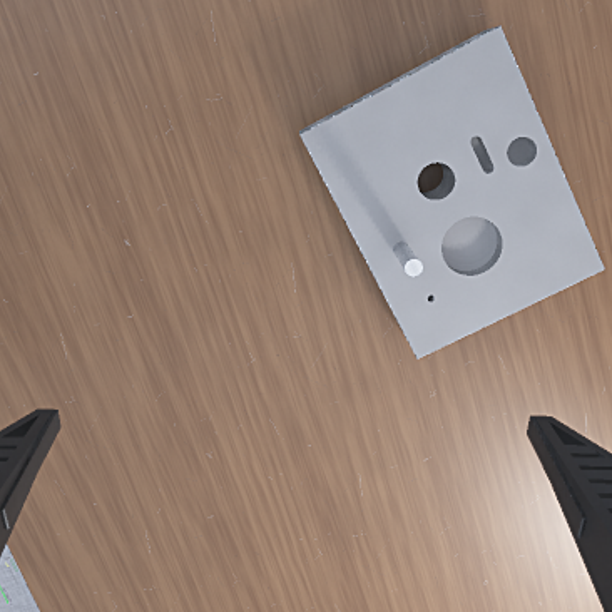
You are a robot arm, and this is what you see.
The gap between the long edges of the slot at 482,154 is 0.006 metres.
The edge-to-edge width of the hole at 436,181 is 0.021 metres.
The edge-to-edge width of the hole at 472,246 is 0.034 metres.
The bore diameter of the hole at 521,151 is 0.016 metres.
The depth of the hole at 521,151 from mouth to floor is 0.010 metres.
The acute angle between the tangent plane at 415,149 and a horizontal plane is 0 deg.
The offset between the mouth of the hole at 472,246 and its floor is 0.009 metres.
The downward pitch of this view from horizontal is 70 deg.
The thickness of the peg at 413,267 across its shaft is 0.009 metres.
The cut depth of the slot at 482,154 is 0.008 metres.
